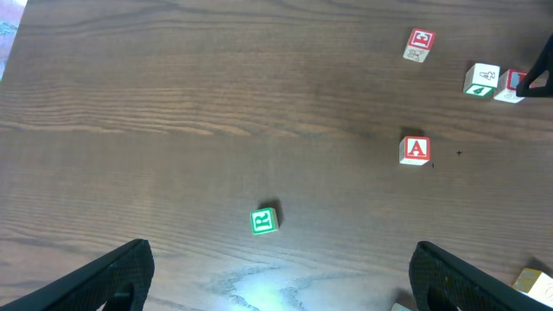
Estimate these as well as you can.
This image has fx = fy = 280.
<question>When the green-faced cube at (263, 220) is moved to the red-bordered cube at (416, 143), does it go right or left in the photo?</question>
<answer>right</answer>
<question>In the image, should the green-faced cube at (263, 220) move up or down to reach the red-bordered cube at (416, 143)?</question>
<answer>up</answer>
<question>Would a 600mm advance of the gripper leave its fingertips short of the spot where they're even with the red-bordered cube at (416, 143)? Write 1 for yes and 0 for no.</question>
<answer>0</answer>
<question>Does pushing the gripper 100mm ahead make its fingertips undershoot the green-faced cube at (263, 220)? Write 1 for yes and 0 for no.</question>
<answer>1</answer>
